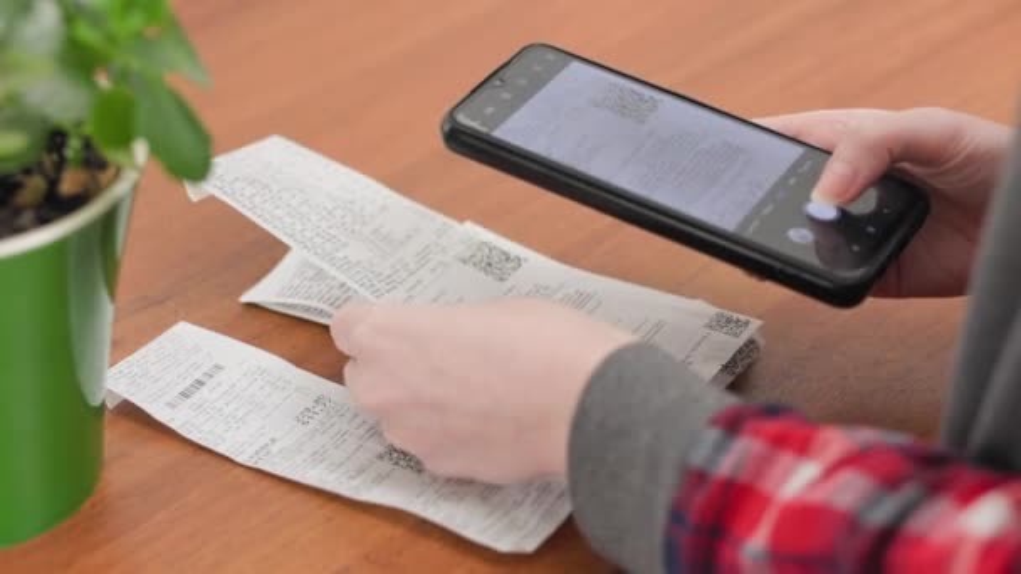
The distance from the camera to the black phone case is 75.5 cm.
The z-distance from the camera to the smartphone is 77.4 cm.
The distance between the lens and pixel (187, 227) is 83.2 cm.
The vector from pixel (187, 227) to pixel (94, 272) has a length of 15.6 cm.
Weighing pixel (946, 156) against pixel (94, 272) for camera distance, the nearer is pixel (94, 272).
In camera coordinates, pixel (484, 375) has a depth of 70.7 cm.
The 3D distance between the smartphone at (684, 172) and the black phone case at (670, 222) comes to 2.6 cm.
